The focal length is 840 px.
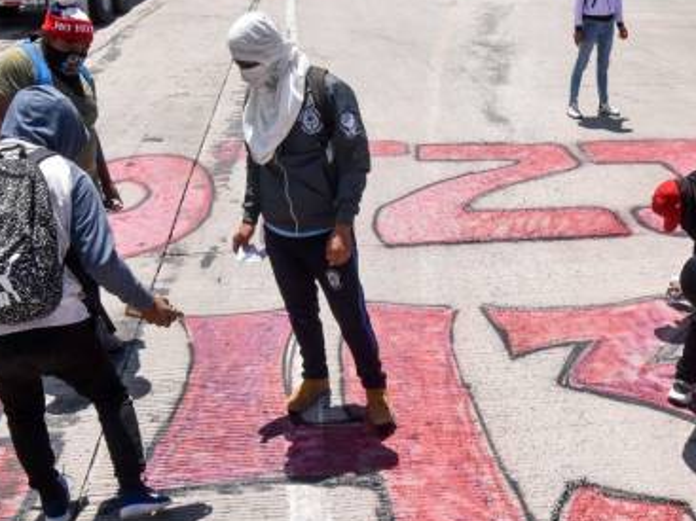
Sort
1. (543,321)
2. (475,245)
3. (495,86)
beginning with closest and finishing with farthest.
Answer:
(543,321) < (475,245) < (495,86)

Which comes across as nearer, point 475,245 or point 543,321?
point 543,321

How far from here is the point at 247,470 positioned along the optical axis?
378cm

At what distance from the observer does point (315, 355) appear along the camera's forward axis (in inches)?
161

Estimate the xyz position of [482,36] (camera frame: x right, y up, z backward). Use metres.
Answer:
(2.21, 3.57, -13.73)

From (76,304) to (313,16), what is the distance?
13807mm

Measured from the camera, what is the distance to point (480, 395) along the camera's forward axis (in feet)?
14.0

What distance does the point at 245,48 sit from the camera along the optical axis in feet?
11.2

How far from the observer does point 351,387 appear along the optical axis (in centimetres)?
440

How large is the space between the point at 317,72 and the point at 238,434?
174 cm

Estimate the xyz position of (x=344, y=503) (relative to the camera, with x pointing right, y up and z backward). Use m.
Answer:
(-0.01, -1.04, -3.52)

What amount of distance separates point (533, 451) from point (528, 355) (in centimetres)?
94

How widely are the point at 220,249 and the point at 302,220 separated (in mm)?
2698

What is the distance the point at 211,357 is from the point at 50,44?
75.6 inches

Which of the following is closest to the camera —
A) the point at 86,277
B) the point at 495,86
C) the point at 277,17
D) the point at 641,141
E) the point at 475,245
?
the point at 86,277

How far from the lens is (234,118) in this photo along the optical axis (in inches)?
375

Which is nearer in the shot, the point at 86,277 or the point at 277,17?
the point at 86,277

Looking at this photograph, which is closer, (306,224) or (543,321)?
(306,224)

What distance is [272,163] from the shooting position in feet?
11.8

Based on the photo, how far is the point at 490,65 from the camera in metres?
11.9

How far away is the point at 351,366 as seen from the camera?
4.62 m

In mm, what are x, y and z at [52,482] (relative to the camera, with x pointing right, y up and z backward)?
(-1178, -898, -3385)

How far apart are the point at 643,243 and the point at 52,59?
4122 millimetres
